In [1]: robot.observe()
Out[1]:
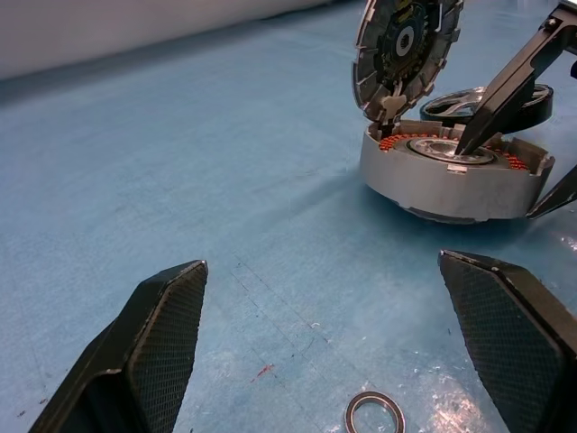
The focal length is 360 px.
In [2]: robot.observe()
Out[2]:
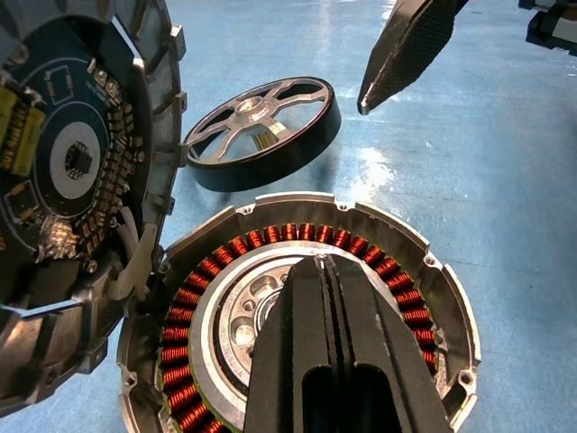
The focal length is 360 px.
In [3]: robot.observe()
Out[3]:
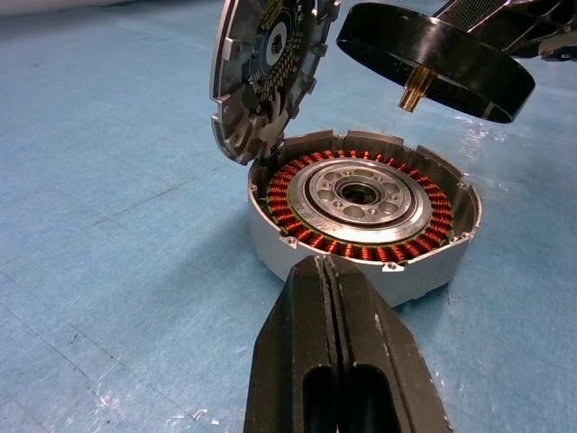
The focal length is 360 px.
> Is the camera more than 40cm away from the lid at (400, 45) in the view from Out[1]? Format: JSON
{"result": false}
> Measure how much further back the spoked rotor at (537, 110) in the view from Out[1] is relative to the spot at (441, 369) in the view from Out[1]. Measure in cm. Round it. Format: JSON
{"result_cm": 9}
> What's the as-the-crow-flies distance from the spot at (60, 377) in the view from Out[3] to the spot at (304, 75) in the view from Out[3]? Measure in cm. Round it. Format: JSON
{"result_cm": 15}
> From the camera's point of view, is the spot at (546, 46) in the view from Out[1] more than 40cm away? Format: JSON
{"result": false}
